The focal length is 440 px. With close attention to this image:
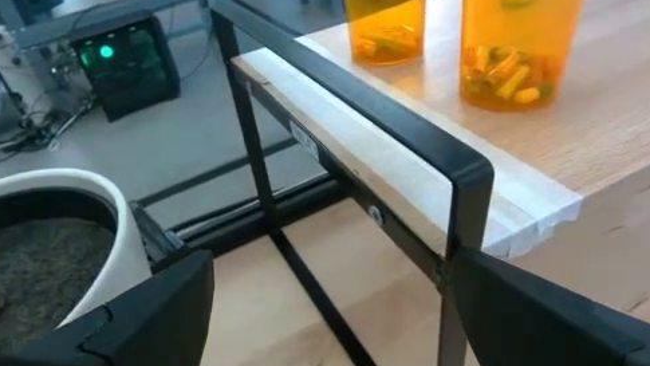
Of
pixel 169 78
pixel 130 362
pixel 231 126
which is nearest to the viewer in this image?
pixel 130 362

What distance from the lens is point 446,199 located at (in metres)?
0.143

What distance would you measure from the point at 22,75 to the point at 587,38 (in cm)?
329.8

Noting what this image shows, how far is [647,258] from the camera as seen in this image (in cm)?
29.7

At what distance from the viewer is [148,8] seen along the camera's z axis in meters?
2.462

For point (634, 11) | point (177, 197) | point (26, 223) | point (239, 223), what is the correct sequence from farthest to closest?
1. point (177, 197)
2. point (239, 223)
3. point (634, 11)
4. point (26, 223)

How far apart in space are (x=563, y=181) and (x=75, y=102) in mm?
2945

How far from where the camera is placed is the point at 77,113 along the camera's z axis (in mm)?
2515

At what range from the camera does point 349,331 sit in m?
0.274

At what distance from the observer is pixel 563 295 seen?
80 mm

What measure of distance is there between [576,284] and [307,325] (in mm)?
174

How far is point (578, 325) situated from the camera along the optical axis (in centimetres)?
6.8

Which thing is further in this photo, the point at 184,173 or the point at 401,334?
the point at 184,173

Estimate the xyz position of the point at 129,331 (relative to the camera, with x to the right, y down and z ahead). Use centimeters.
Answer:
(-2.9, 2.2, 6.2)

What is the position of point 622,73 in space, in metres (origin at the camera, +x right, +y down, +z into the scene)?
(0.125, -0.046, 0.193)

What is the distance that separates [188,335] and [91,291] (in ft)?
0.239

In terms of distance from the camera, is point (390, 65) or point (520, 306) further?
point (390, 65)

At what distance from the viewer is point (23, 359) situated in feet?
0.134

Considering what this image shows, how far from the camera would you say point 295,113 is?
202mm

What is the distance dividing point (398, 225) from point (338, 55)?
0.441 ft

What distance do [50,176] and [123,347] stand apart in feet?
0.588

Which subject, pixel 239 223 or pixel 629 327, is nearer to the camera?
pixel 629 327

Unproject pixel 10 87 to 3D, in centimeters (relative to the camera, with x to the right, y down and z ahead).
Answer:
(-197.1, -59.7, 255.8)
